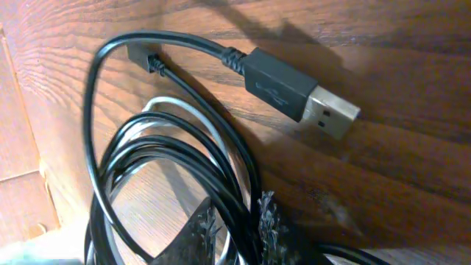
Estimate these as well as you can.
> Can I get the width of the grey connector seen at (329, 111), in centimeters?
Best guess: 1.3 cm.
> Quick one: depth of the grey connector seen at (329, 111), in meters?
Close to 0.066 m.
